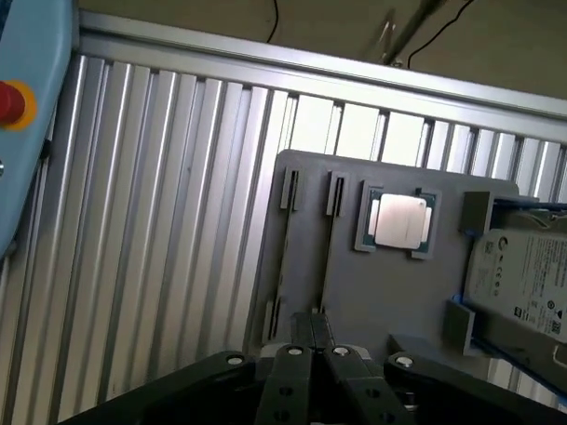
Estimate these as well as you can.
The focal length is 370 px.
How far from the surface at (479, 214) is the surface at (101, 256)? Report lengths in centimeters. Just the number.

31.4

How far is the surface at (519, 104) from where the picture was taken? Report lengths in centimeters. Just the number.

31.9

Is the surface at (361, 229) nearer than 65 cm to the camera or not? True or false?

true

